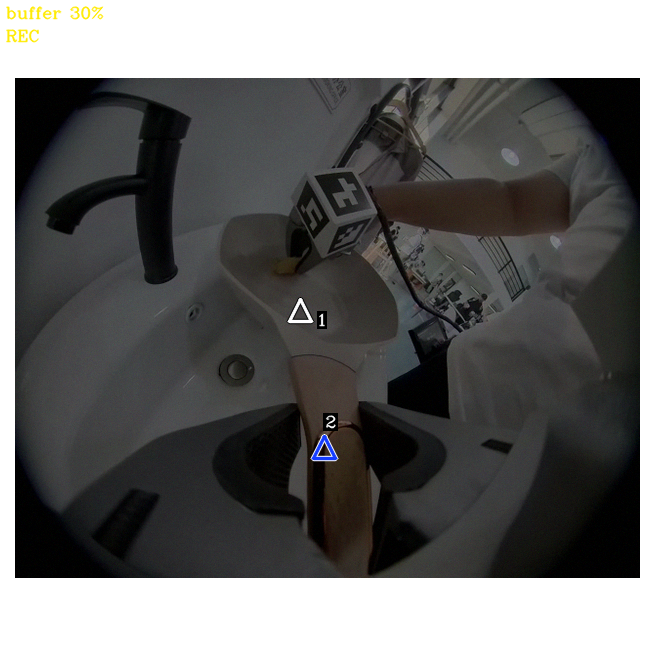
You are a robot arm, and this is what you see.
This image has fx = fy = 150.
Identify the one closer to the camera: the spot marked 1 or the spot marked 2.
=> the spot marked 2
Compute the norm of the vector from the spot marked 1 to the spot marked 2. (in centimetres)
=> Best guess: 23.4 cm.
